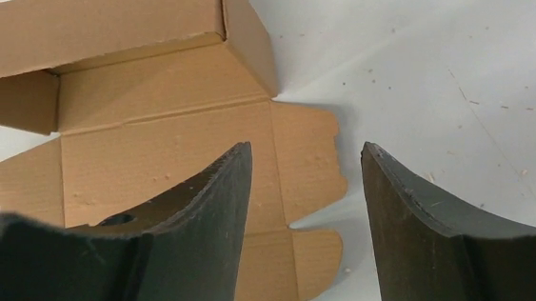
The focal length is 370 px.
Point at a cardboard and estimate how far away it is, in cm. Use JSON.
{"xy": [148, 68], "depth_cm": 28.6}
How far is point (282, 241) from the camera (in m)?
0.26
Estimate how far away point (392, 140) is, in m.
0.25
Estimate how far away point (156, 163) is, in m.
0.28
